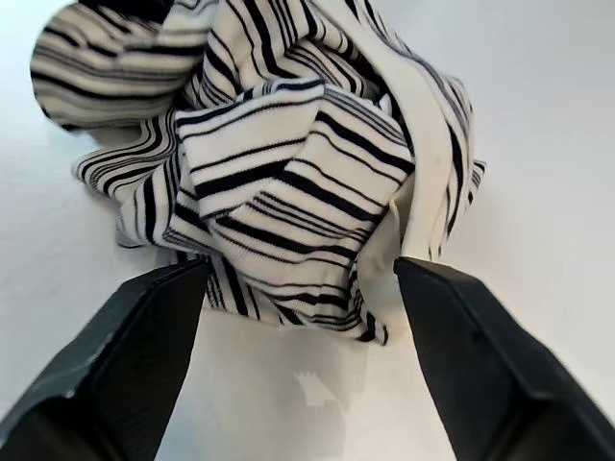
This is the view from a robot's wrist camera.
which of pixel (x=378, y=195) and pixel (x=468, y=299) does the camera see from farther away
Of pixel (x=378, y=195) and pixel (x=468, y=299), the one sitting further away is pixel (x=378, y=195).

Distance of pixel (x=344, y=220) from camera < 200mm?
Yes

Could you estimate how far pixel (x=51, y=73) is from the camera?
The z-distance from the camera to pixel (x=51, y=73) is 122mm.

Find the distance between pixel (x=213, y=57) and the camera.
In camera coordinates, pixel (x=213, y=57) has a depth of 111mm.

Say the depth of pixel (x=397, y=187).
Pixel (x=397, y=187) is at a depth of 110mm.

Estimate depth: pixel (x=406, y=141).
From the lens, pixel (x=406, y=141) is about 112mm away.

